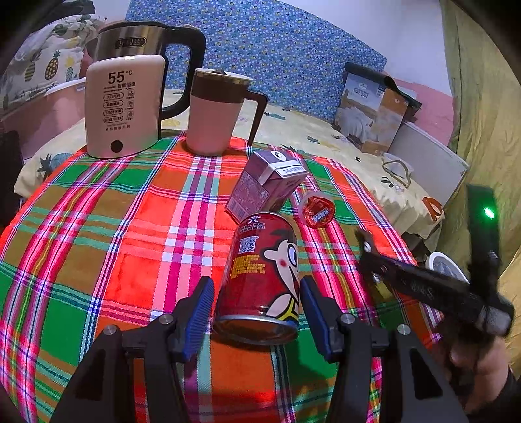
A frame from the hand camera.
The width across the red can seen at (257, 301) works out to 4 centimetres.
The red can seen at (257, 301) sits 9 centimetres from the camera.
